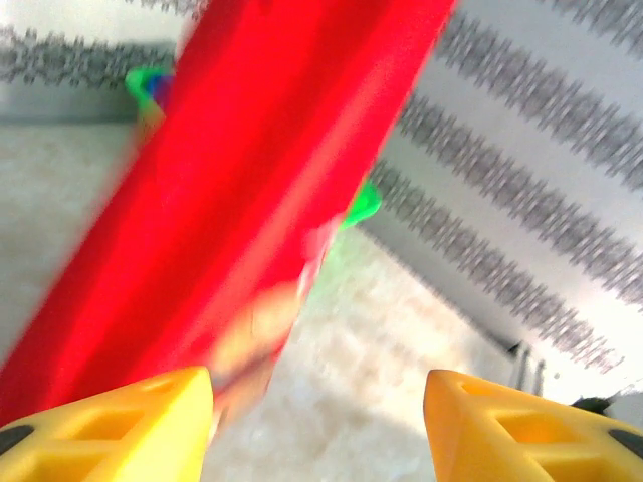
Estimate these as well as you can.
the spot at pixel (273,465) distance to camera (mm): 343
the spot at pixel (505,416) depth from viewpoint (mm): 71
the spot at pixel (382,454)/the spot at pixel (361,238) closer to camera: spot at pixel (382,454)
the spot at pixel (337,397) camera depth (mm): 430
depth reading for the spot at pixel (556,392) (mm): 649
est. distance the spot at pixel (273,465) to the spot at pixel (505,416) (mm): 324
